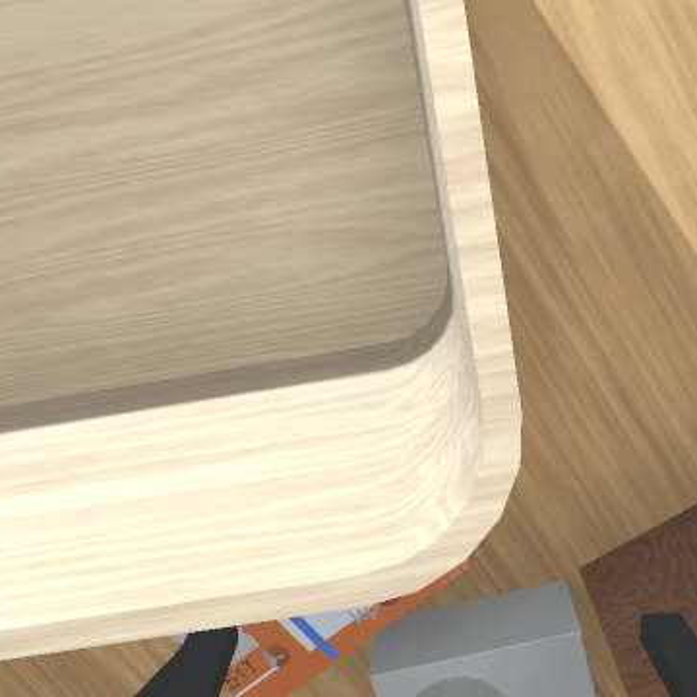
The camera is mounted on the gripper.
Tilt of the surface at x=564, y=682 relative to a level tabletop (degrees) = 0
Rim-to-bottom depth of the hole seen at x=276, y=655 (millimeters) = 4
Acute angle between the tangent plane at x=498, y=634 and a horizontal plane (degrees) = 90
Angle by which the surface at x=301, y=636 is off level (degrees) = 0
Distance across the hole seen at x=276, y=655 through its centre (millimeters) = 8
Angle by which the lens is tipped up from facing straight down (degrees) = 17
